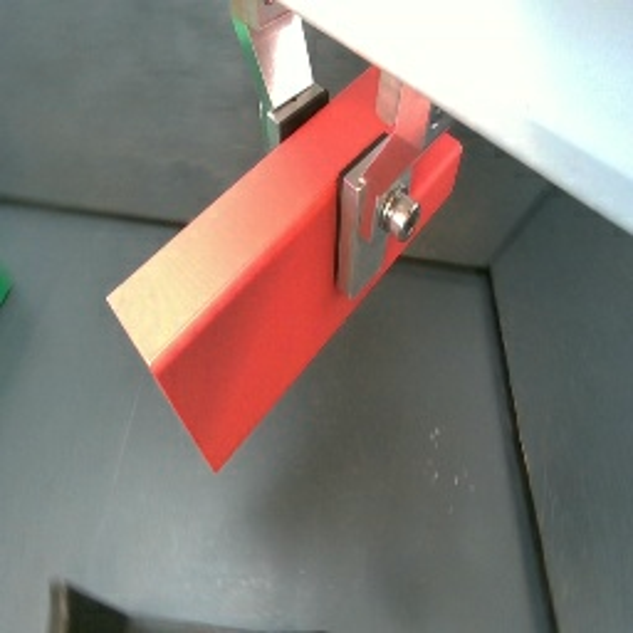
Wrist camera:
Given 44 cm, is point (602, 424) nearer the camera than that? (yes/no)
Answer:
yes
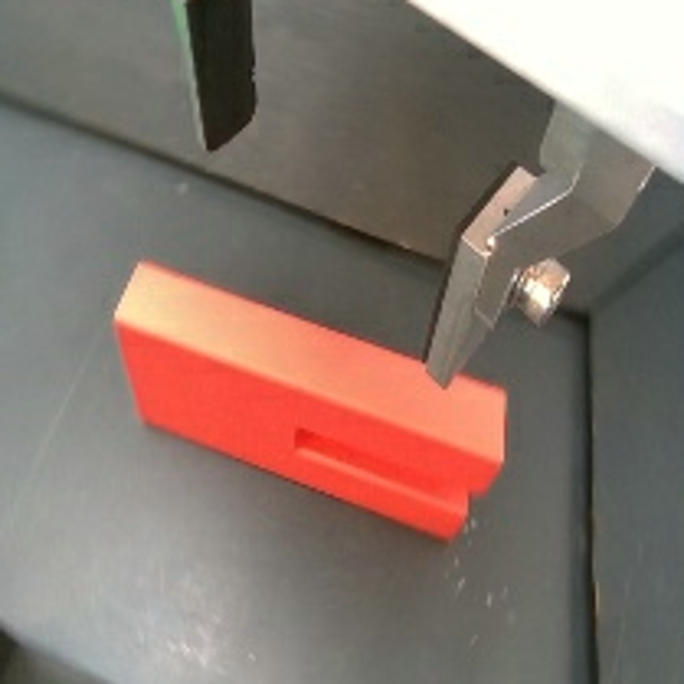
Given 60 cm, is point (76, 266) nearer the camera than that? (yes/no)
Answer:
yes
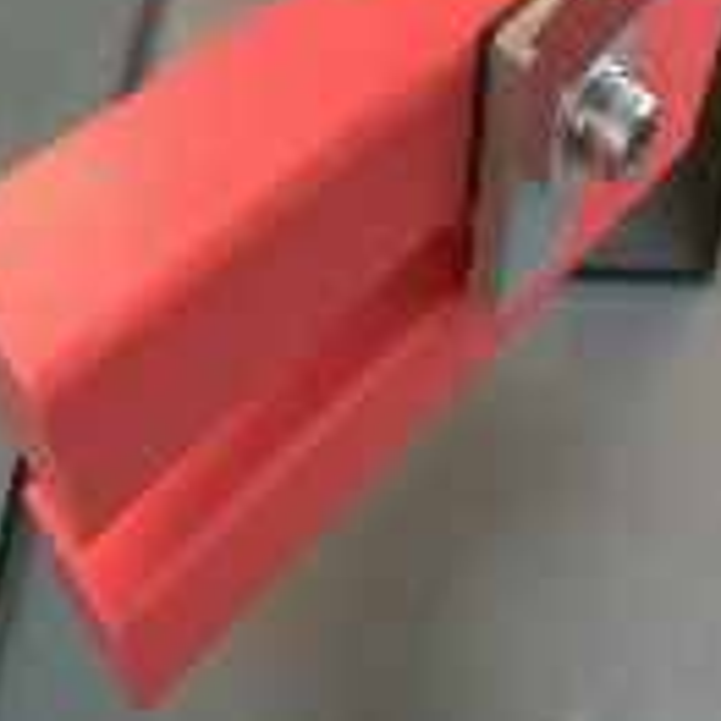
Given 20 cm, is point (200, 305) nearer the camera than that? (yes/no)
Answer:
yes
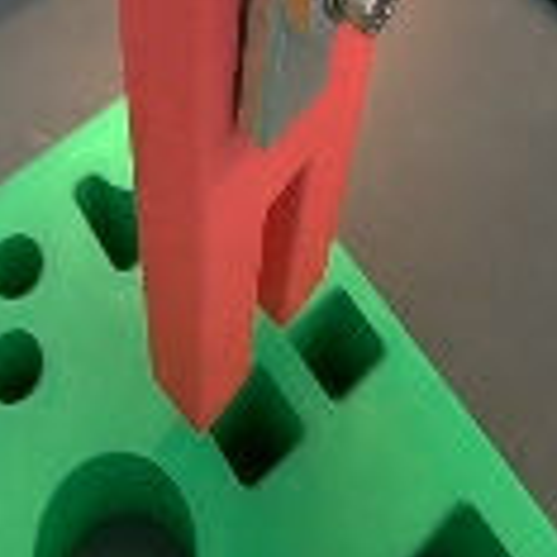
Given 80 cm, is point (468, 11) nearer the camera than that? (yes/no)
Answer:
yes
